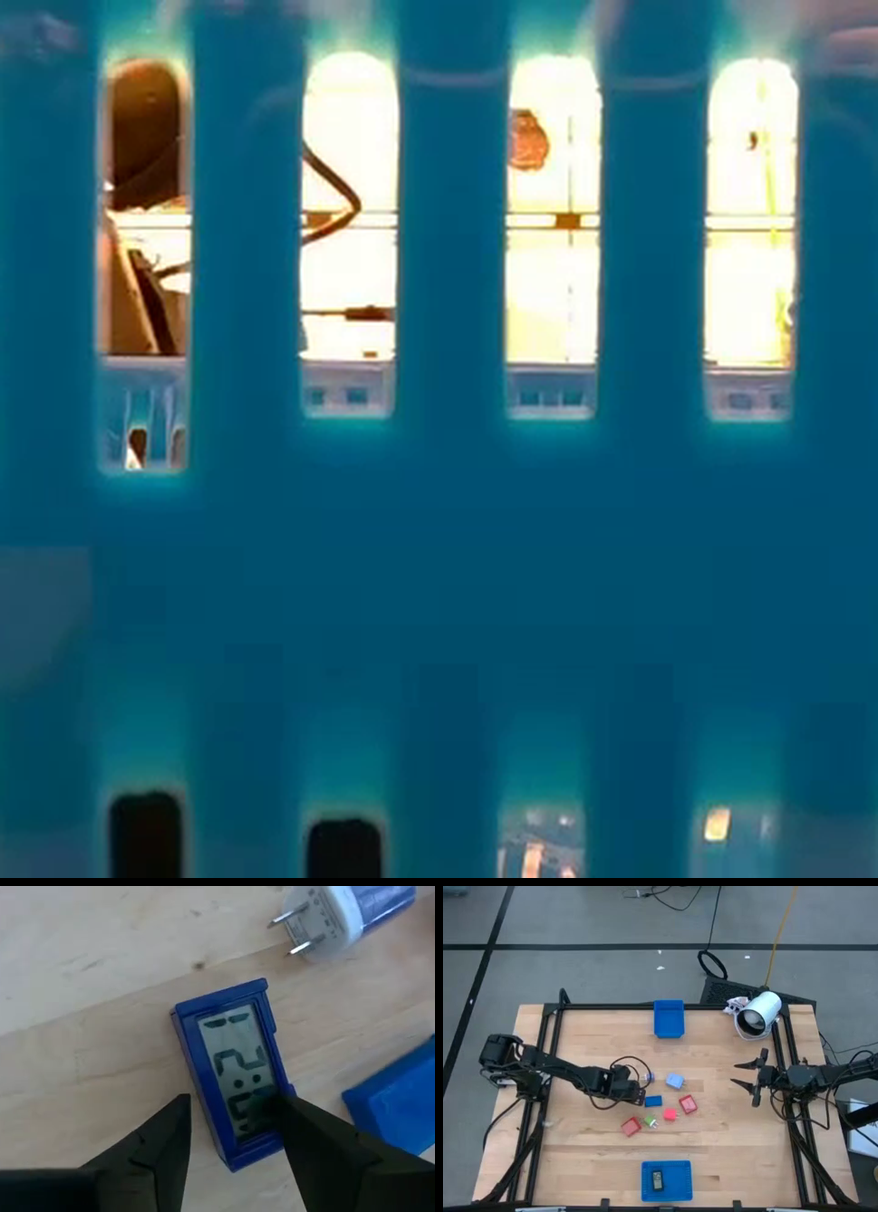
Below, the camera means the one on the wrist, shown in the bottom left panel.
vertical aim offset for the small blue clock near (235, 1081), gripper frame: 0.5 inches up
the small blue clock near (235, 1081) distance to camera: 3.9 inches
